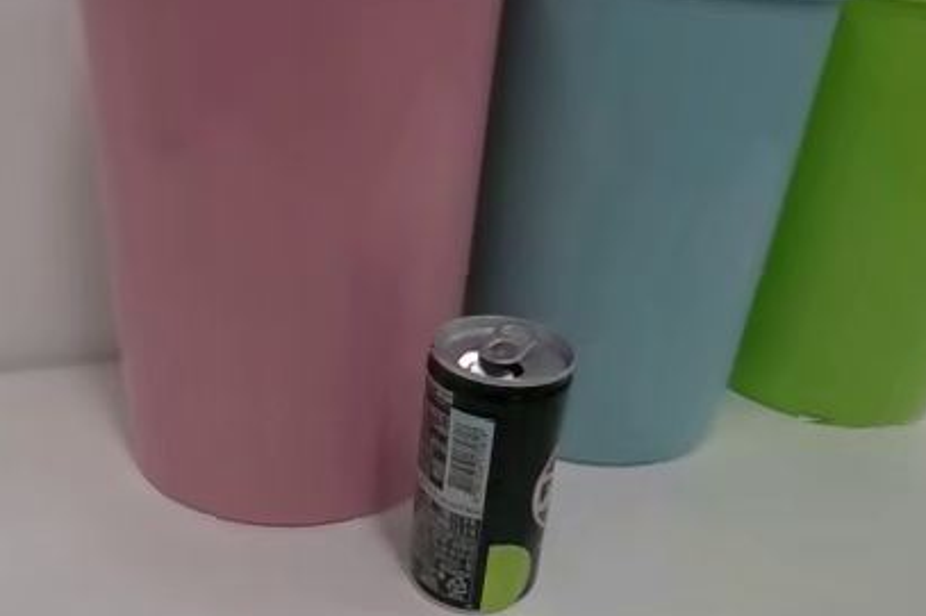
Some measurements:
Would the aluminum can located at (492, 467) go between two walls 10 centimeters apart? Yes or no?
yes
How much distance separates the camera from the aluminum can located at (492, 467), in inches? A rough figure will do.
12 inches
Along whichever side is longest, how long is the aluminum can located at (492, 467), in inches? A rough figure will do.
4 inches
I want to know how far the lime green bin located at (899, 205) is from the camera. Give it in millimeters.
448 millimeters
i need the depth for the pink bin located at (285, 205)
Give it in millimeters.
311 millimeters
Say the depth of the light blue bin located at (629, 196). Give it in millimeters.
379 millimeters
